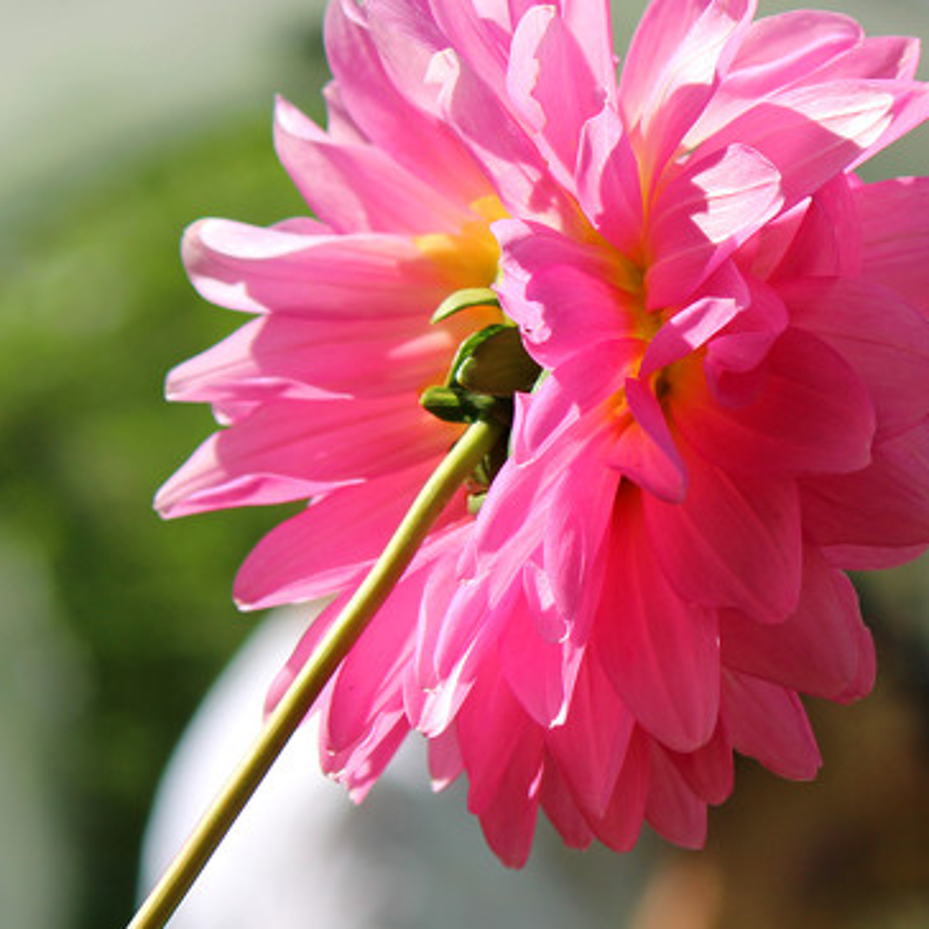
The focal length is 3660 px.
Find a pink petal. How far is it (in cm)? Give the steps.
Pixel: (654, 639)
Edges: (611, 511), (687, 743)
Size in the image = √((687 − 611)² + (743 − 511)²) = 244 px
Actual size ≈ 3.3 cm
Depth = focal length × actual size / size in the image = 3660 × 3.3 / 244 = 49.5 cm
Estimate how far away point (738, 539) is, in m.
0.487
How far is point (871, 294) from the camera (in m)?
0.487
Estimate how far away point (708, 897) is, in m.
1.802
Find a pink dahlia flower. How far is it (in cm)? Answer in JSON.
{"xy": [629, 384], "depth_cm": 47.6}
